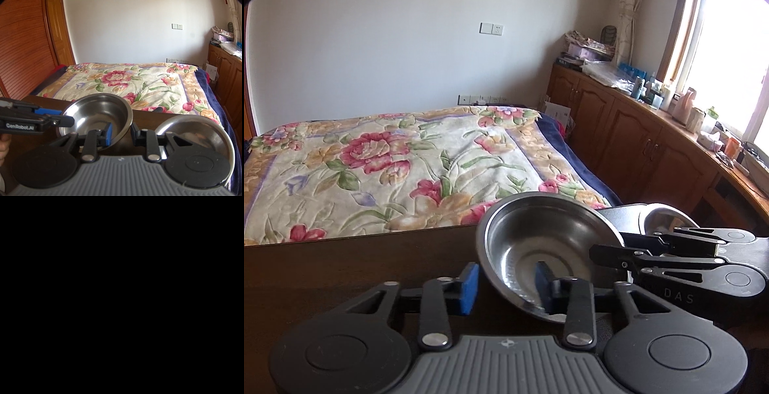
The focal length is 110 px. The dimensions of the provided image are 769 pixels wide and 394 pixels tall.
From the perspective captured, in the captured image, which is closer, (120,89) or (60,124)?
(60,124)

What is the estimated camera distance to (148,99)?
69.0cm

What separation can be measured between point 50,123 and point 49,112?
0.057 meters

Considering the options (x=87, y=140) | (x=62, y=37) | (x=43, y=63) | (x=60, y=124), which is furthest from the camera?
(x=62, y=37)

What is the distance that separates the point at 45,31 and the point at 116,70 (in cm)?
92.8

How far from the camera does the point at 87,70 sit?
3.737ft

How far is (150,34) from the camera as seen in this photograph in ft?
4.990

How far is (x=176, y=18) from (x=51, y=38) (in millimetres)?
1730

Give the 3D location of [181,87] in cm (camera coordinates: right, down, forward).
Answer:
(43.1, -8.6, 74.0)

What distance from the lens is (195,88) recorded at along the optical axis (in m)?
0.714

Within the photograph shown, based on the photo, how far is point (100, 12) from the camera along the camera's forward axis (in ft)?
4.703

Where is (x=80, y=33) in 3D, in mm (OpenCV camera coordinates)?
(-793, -1249, 1753)

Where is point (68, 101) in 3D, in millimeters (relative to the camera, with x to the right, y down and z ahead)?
(-153, 7, 287)

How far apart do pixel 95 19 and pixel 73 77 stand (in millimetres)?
1282

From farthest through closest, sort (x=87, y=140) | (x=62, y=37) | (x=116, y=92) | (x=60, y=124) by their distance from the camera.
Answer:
(x=62, y=37) > (x=116, y=92) > (x=60, y=124) > (x=87, y=140)

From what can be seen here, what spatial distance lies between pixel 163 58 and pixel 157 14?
77.5 centimetres

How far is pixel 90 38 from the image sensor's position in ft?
5.834

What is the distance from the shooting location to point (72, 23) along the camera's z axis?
162.2cm

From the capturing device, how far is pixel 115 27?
157.3 cm

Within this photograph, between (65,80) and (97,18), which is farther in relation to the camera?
(97,18)

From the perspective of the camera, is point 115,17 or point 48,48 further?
point 115,17

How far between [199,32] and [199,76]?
110.0 centimetres

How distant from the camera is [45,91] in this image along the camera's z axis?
781 millimetres
